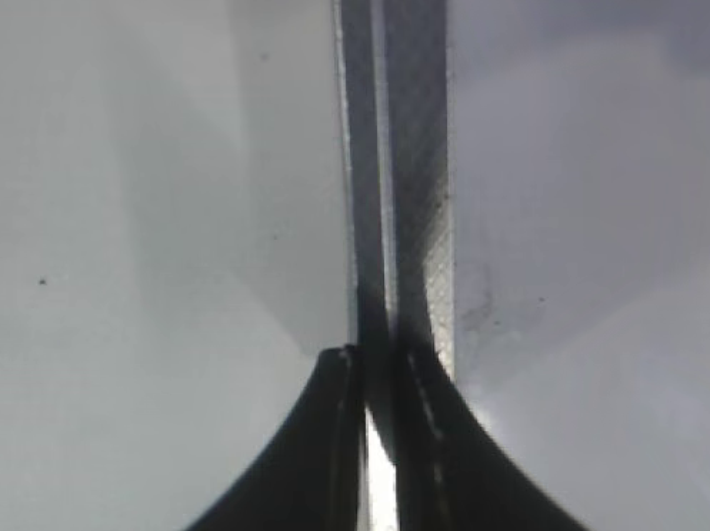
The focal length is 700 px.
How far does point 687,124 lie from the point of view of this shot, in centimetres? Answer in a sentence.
The distance between the lens and point 687,124 is 12.0 centimetres.
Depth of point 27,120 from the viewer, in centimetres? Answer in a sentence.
The camera sees point 27,120 at a depth of 11.5 centimetres.
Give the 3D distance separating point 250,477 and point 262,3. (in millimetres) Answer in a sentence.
The distance separating point 250,477 and point 262,3 is roughly 71 millimetres.
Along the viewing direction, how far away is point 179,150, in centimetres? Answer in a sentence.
Point 179,150 sits 11.8 centimetres from the camera.
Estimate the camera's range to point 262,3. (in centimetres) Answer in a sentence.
Point 262,3 sits 10.9 centimetres from the camera.
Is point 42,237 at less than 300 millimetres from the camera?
yes
